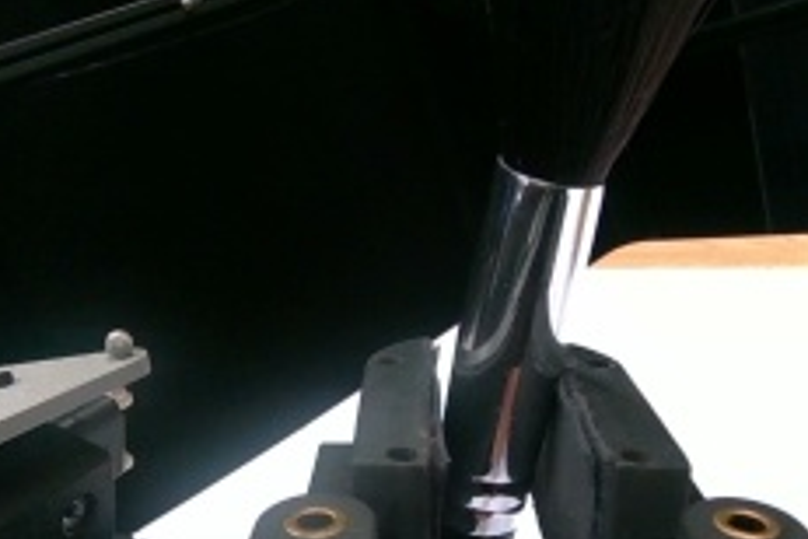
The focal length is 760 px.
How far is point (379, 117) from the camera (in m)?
1.307
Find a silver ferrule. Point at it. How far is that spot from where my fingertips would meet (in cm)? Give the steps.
Where the fingertips would meet: at (481, 422), depth: about 11.2 cm
Silver ferrule: at (543, 211), depth: about 8.2 cm
Forward = object depth - fingertip depth = 8.2 - 11.2 = -3.0 cm
Right of the fingertips: about 0.4 cm
Down from the fingertips: about -2.4 cm
Distance = sqrt(forward^2 + right^2 + down^2) = sqrt((-3.0)^2 + 0.4^2 + (-2.4)^2) = 3.9 cm
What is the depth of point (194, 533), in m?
0.438
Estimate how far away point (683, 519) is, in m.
0.071
